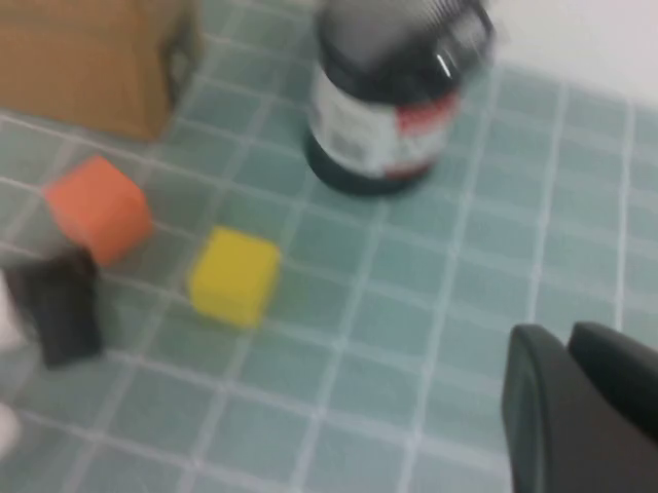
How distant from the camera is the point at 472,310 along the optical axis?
39.5 centimetres

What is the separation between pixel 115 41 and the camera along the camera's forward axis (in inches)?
15.42

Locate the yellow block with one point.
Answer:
(233, 275)

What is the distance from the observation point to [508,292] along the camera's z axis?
0.41 m

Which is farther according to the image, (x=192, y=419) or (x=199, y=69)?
(x=199, y=69)

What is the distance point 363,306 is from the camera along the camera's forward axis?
1.285 ft

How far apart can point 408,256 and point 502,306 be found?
0.227 ft

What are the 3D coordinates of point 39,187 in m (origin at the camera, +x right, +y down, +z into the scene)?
(-0.191, -0.045, 0.424)

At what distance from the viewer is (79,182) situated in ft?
1.25

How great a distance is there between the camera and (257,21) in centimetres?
59.5

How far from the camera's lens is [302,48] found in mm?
573

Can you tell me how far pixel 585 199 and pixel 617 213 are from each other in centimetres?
2.4

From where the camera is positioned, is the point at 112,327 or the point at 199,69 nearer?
the point at 112,327

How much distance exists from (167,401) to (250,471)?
0.200ft

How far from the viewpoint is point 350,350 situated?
369mm

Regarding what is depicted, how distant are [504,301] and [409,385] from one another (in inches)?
3.66

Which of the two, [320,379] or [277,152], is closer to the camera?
[320,379]

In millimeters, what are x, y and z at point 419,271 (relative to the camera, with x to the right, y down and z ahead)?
(67, 12, 414)
